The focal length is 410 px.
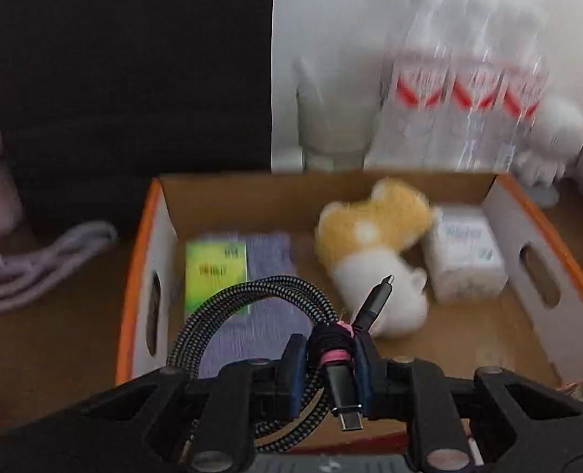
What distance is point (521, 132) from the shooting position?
390 millimetres

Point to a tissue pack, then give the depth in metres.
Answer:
[469, 255], 0.303 metres

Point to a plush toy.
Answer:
[377, 239]

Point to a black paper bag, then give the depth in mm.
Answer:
[128,44], 254 mm

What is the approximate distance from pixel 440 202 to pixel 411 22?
17.5 centimetres

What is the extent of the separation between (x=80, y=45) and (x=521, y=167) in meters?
0.486

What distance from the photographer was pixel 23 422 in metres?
0.228

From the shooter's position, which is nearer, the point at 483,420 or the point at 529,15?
the point at 483,420

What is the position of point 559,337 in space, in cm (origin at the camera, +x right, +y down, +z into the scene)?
(21.1, 8.0, 26.2)

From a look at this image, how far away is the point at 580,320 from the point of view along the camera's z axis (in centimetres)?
24.3

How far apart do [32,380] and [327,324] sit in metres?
0.261

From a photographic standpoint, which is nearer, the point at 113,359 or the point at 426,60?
the point at 113,359

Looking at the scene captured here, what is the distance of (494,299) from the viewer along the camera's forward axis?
0.318 metres

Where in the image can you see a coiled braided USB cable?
(247,314)

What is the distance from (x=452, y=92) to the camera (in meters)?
0.358

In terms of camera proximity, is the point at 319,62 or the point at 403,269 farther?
the point at 319,62

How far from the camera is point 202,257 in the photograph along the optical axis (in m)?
0.314

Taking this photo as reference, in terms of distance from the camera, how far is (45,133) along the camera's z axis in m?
0.291

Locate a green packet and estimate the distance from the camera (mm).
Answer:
[217, 268], 308 mm

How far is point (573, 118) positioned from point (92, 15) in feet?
1.589

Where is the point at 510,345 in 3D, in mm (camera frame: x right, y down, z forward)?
(176, 89, 285)

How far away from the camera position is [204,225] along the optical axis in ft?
1.159

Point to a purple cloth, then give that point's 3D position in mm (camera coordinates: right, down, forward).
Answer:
(268, 255), at (-19, 16, 339)
